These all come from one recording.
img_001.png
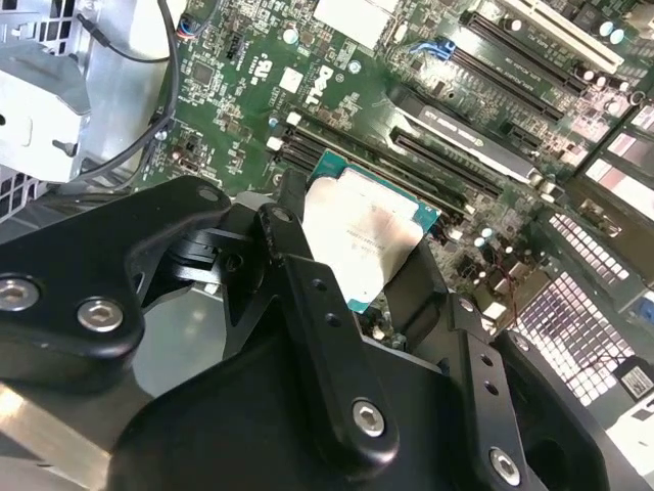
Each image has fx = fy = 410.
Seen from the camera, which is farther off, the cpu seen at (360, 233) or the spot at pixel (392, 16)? The spot at pixel (392, 16).
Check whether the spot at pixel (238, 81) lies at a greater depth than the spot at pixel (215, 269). Yes.
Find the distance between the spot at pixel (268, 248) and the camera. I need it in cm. 9.8 cm.
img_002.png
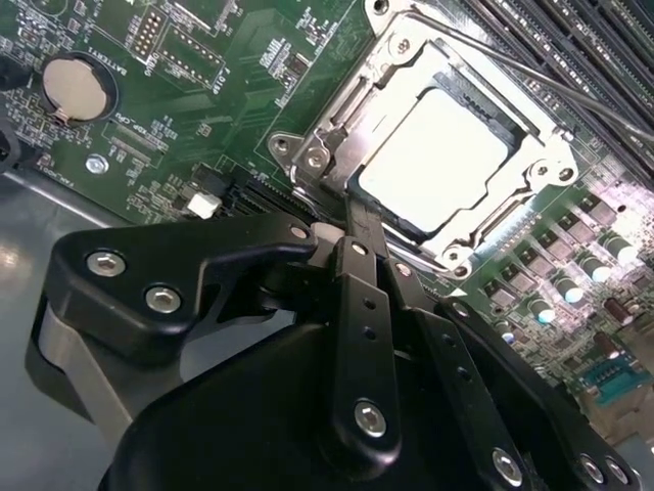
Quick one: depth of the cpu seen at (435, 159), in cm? 14.5 cm.
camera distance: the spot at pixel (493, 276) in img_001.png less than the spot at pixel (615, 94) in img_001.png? No.
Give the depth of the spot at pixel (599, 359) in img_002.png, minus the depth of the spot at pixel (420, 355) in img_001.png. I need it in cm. 9.6 cm.
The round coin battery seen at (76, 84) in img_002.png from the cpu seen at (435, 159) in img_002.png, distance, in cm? 12.5 cm.
